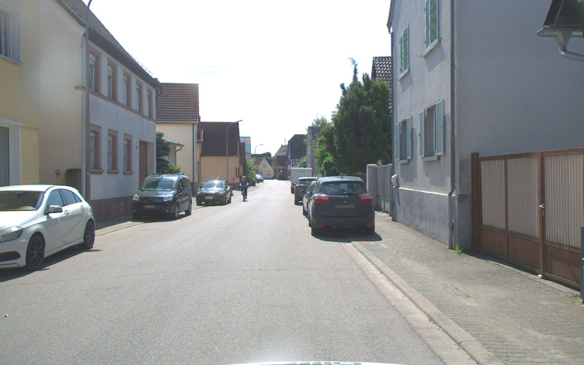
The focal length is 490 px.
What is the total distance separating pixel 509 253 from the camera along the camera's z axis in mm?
8781

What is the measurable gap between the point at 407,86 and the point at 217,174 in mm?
53307

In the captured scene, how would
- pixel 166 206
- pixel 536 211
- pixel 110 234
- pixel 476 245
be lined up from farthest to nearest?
pixel 166 206
pixel 110 234
pixel 476 245
pixel 536 211

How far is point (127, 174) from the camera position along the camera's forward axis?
72.9 ft

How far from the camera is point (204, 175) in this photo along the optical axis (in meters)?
66.3

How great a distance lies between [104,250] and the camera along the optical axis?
10.8 meters

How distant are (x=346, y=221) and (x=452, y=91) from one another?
435 centimetres

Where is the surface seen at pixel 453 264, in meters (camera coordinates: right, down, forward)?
(2.79, 1.44, 8.74)

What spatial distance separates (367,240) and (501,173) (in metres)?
4.24

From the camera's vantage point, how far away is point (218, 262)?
8.92 metres

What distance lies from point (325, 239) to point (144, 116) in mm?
15452

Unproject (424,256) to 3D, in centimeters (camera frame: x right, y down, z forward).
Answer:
(250, 144, 963)

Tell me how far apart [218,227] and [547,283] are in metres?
10.4

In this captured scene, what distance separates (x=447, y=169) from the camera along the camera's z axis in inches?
437

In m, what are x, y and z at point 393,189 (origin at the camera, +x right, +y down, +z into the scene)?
(3.37, 0.32, 17.19)

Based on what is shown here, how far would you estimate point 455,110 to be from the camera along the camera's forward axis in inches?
410

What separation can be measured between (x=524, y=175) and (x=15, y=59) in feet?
41.3

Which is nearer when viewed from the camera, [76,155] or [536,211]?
[536,211]

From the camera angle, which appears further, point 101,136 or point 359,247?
point 101,136

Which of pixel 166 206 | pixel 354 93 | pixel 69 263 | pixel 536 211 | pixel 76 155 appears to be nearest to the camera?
pixel 536 211

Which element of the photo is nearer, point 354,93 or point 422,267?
point 422,267

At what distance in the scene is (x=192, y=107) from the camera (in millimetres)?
48354

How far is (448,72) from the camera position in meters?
11.0
